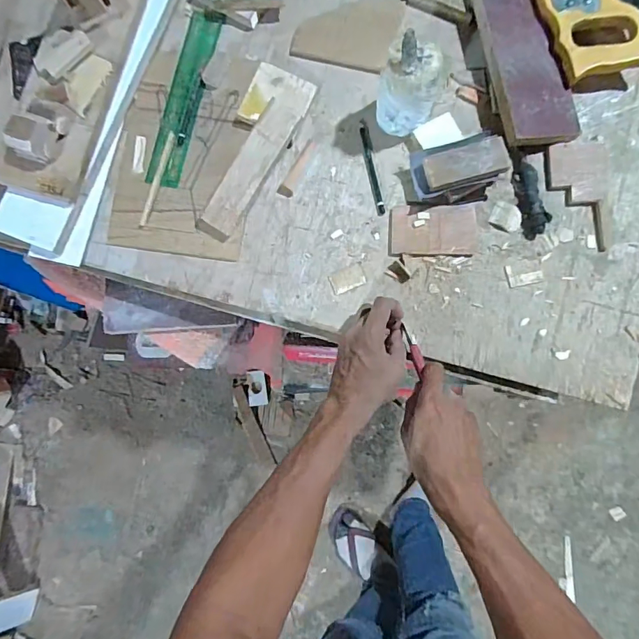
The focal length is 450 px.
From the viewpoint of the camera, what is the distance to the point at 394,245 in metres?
0.55

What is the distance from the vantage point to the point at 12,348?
1.30m

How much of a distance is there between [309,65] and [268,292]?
1.024ft

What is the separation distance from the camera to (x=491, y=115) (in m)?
0.56

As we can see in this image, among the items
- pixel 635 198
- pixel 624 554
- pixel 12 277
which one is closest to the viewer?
pixel 635 198

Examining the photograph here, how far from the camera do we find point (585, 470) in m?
1.14

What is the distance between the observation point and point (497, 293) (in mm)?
539

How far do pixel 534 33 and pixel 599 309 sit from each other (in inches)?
13.42

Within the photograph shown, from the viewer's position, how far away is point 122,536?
1.25 metres

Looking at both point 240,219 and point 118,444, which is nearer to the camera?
point 240,219

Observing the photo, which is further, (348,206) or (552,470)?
(552,470)

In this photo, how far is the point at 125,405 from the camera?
1300 millimetres

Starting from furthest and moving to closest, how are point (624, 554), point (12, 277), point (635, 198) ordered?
point (12, 277), point (624, 554), point (635, 198)

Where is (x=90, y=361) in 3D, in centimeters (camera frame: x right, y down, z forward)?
(-67.0, 12.3, 130.4)

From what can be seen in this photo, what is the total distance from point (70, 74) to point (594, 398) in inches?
29.67

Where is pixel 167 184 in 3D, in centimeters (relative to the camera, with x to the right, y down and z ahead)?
(-20.0, -17.7, 58.5)

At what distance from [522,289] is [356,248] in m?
0.21

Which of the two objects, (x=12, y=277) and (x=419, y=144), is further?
(x=12, y=277)

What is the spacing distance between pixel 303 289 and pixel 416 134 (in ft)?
0.78

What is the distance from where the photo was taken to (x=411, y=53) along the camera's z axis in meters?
0.45

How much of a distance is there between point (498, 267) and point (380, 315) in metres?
0.18

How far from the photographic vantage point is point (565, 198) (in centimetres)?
53.9

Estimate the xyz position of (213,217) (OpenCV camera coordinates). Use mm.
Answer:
(-131, -125, 550)
